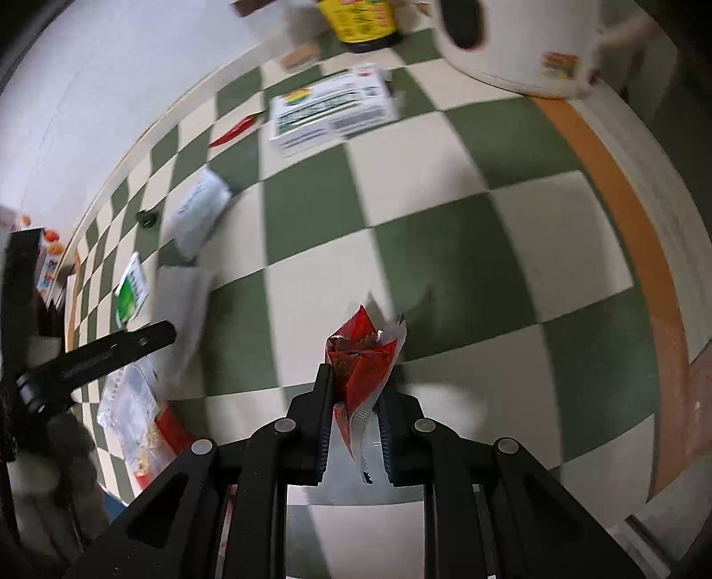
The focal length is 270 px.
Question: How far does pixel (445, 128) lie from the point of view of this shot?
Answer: 169 mm.

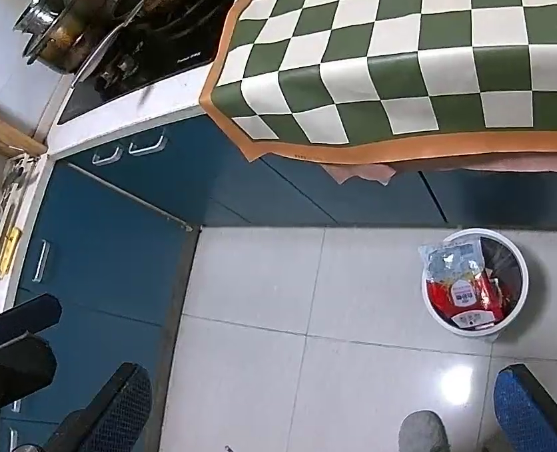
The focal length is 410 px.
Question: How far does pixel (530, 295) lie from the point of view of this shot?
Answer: 960 mm.

